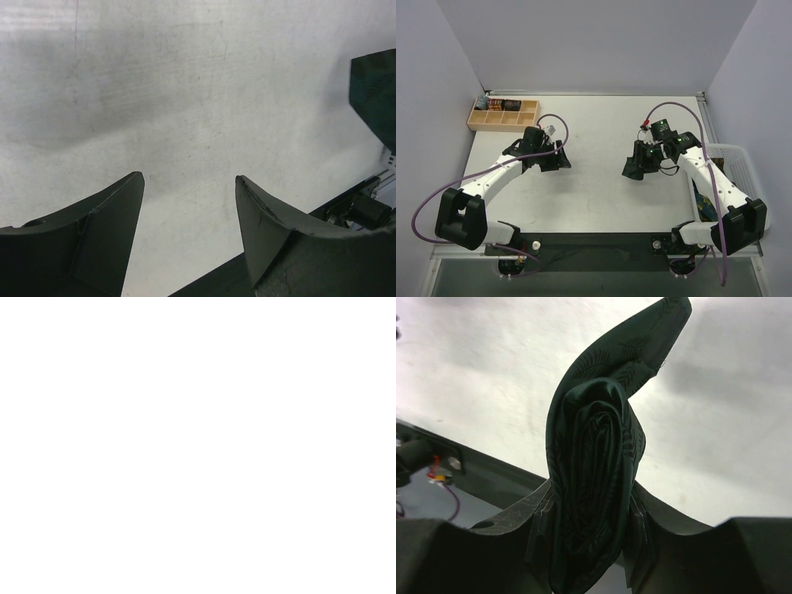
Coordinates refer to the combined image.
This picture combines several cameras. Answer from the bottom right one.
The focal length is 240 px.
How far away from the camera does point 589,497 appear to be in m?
0.109

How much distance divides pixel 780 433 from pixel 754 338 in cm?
9.2

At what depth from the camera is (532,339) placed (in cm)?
29.3

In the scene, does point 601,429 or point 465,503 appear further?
point 465,503

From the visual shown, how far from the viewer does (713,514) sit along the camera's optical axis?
302mm

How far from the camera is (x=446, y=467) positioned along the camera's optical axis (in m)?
0.514

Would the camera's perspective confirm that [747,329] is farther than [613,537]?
Yes

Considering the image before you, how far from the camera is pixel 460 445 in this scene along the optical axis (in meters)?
0.466

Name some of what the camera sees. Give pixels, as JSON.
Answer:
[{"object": "rolled green tie", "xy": [594, 483]}]

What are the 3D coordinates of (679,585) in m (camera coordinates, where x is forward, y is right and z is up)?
(0.054, 0.019, -0.031)

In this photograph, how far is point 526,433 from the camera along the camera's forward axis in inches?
14.70

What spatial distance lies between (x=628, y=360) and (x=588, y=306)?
6.56 inches

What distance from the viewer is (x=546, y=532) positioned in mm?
85

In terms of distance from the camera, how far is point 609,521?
0.343ft

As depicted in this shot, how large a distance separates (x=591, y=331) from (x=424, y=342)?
11.30 inches

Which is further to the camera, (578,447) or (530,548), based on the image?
(578,447)

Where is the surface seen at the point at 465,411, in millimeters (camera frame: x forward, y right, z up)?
(410, -216, 56)

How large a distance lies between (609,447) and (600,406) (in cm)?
1.9
